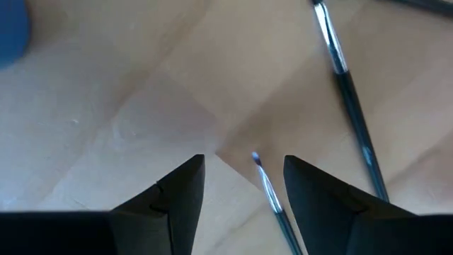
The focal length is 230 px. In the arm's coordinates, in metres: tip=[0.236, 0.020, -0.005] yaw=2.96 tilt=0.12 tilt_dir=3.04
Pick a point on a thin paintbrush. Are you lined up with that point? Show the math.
Thin paintbrush: at (279, 212)
Spot straight below the gripper: (242, 153)
Gap right in the picture: about 0.024 m
Gap up in the picture: about -0.040 m
Picture right, in the arm's axes = (cos(yaw), sin(yaw)) = (cos(2.96), sin(2.96)) = (-0.984, 0.181)
Picture up, in the arm's axes = (-sin(yaw), cos(yaw)) = (-0.181, -0.984)
Move = gap right * picture right + gap up * picture up = 0.024 * (-0.984, 0.181) + (-0.040) * (-0.181, -0.984) = (-0.016, 0.044) m
New position = tip + move = (0.236, 0.020) + (-0.016, 0.044) = (0.220, 0.064) m
Length of the move = sqrt((-0.016)^2 + 0.044^2) = 0.047 m
Lined up (within 0.02 m)? 0.047 >= 0.02, so no
